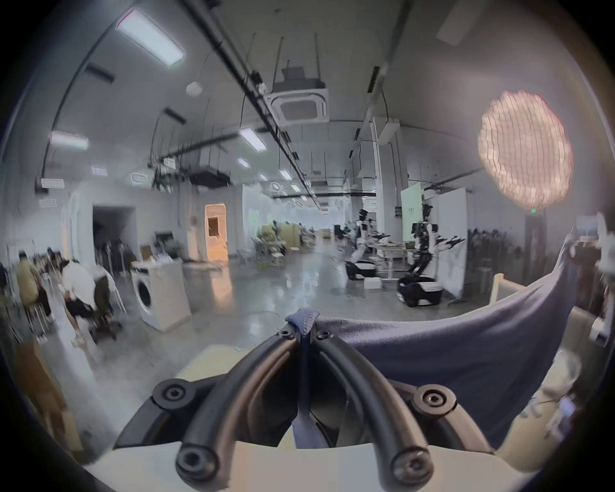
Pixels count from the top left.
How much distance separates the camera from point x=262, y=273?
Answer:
About 191.1 inches.
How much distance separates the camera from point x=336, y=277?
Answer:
About 168.2 inches.
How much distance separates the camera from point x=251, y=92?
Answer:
About 91.5 inches.
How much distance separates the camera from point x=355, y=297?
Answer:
About 118.5 inches.
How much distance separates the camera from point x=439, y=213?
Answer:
About 111.5 inches.
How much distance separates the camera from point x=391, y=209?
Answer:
About 213.2 inches.
